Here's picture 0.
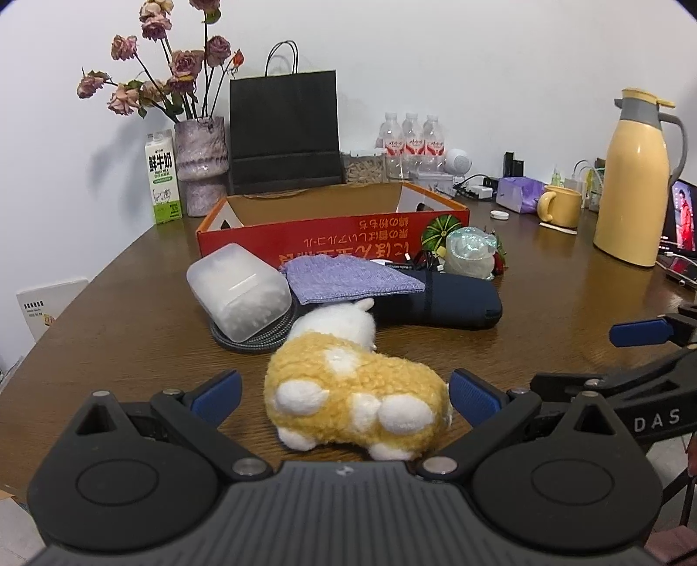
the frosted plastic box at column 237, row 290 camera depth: 9.8 in
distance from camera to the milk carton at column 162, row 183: 27.1 in
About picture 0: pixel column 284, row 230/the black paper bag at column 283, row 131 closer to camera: pixel column 284, row 230
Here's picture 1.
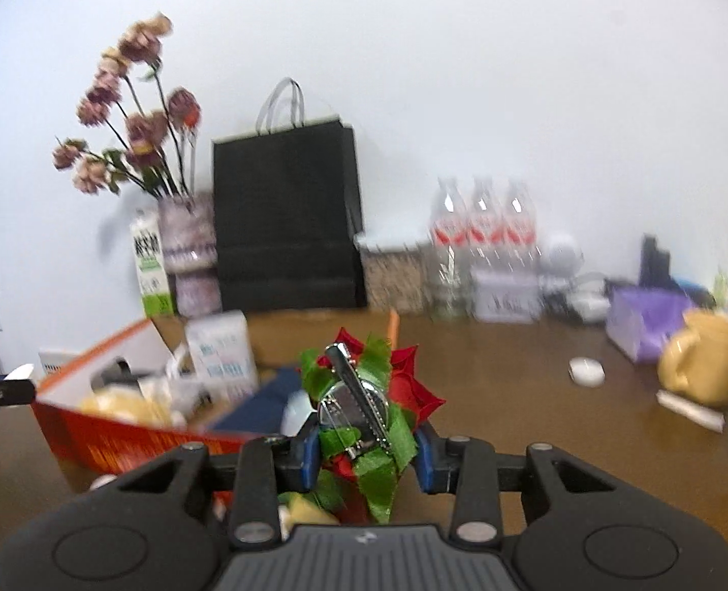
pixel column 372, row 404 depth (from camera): 4.6 in
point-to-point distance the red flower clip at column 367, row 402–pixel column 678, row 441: 12.7 in
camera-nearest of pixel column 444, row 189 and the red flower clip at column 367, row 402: the red flower clip at column 367, row 402
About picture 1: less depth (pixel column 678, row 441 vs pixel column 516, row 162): pixel column 678, row 441
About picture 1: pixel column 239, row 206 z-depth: 25.0 in
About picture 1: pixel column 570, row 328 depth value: 20.2 in
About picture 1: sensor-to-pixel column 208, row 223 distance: 26.3 in
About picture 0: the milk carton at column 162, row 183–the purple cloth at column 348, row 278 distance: 26.4 in
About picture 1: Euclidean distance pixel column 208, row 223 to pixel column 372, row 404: 25.7 in
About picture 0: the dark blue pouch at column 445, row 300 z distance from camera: 11.0 in
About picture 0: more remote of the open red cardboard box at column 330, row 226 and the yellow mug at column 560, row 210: the yellow mug
